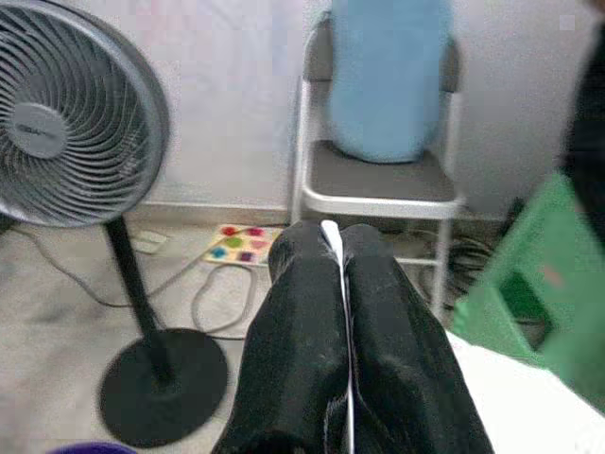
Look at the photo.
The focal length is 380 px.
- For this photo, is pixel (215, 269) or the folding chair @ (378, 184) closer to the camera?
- The folding chair @ (378, 184)
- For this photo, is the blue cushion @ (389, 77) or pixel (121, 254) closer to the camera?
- Pixel (121, 254)
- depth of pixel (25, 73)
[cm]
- 40.0 cm
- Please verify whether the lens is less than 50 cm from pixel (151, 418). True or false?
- False
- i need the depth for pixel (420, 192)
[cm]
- 83.2 cm
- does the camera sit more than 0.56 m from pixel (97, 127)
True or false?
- False
